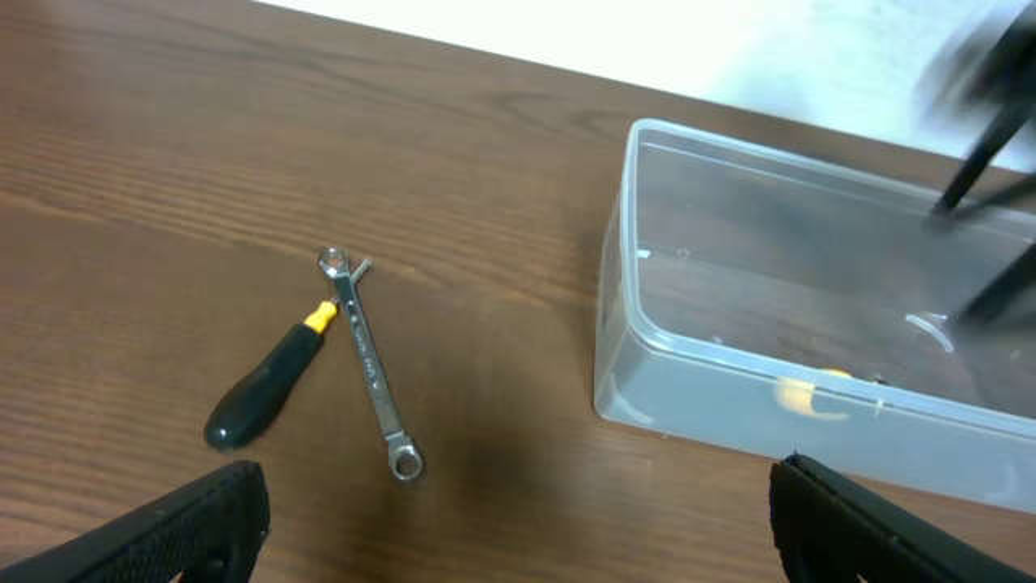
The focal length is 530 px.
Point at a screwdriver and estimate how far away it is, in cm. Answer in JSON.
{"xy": [250, 405], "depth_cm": 26.7}
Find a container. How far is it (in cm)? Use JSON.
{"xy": [782, 237], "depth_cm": 39.1}
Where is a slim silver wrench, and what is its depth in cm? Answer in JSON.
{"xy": [332, 259], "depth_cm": 35.7}
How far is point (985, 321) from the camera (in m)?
0.27
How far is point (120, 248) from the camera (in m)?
0.34
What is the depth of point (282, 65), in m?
0.52
